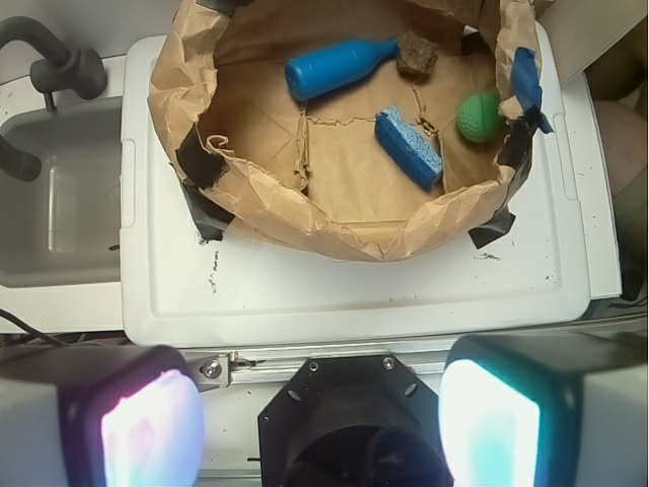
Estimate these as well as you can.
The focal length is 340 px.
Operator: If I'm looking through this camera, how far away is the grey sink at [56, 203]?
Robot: The grey sink at [56, 203] sits about 0.377 m away.
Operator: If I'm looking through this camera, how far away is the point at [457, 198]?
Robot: The point at [457, 198] sits about 0.166 m away.
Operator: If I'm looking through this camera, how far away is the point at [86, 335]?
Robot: The point at [86, 335] sits about 0.297 m away.
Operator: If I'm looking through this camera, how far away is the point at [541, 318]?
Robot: The point at [541, 318] sits about 0.277 m away.
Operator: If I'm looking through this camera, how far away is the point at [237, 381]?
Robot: The point at [237, 381] sits about 0.281 m away.
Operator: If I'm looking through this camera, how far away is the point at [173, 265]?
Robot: The point at [173, 265] sits about 0.292 m away.
